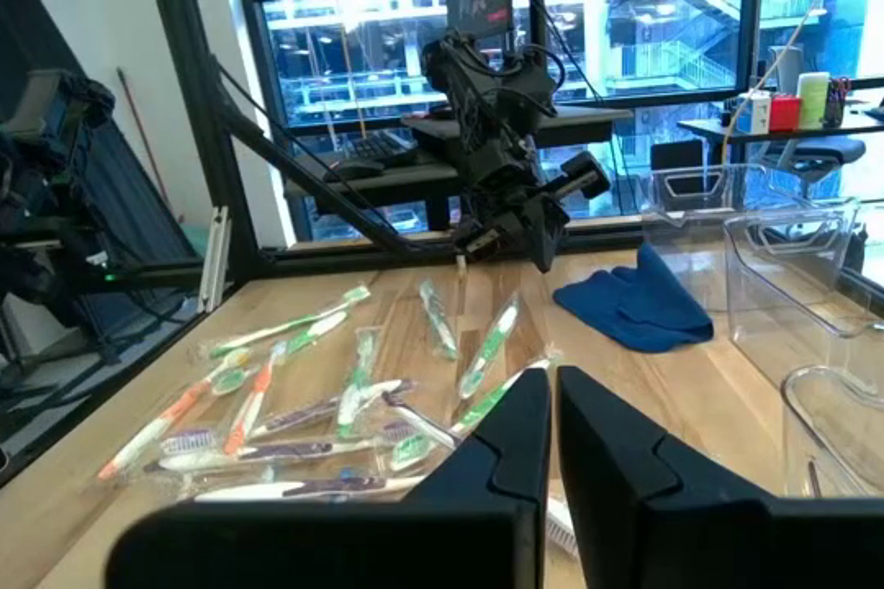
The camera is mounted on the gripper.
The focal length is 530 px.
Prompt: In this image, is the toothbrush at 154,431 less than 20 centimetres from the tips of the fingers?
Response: no

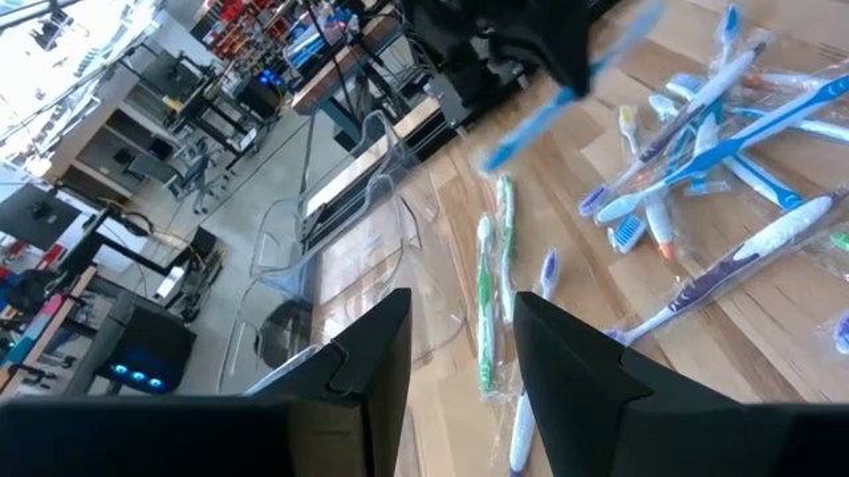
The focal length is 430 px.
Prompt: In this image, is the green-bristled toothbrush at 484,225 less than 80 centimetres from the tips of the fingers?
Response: yes

